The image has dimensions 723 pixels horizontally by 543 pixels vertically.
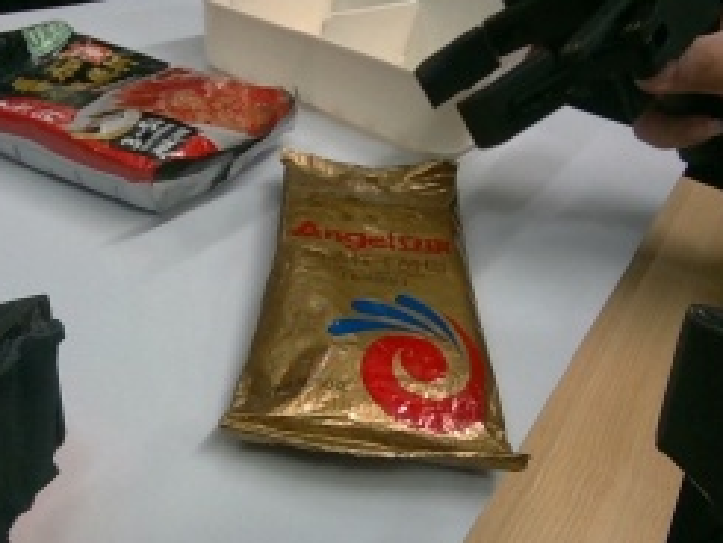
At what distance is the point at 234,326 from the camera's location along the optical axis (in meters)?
0.251

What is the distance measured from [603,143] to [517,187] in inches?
5.44

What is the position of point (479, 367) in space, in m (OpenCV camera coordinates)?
(0.040, 0.034, 0.226)

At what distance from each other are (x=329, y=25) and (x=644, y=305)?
253 millimetres

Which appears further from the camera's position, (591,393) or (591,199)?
(591,199)

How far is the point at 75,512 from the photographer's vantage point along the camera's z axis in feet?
0.561

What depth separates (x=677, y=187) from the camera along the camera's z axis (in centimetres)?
51.9

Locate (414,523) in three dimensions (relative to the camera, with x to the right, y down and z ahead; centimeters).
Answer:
(1.6, 7.7, 19.4)

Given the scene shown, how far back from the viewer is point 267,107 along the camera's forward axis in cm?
34.9

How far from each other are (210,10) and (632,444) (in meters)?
0.369

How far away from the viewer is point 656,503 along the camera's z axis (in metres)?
0.249

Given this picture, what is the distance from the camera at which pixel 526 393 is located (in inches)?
10.05

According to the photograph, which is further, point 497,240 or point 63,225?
point 497,240

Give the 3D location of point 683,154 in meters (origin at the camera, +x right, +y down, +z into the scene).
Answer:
(0.166, -0.060, 0.353)

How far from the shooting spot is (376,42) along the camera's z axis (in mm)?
477

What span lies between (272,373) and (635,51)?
0.184m

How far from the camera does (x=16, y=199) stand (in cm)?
29.2

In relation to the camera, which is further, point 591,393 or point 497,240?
point 497,240

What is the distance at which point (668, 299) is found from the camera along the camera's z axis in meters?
0.379

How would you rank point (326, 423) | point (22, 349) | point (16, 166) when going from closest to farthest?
1. point (22, 349)
2. point (326, 423)
3. point (16, 166)

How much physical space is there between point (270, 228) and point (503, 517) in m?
0.169

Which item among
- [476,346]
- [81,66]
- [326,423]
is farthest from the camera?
[81,66]

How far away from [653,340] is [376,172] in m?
0.166
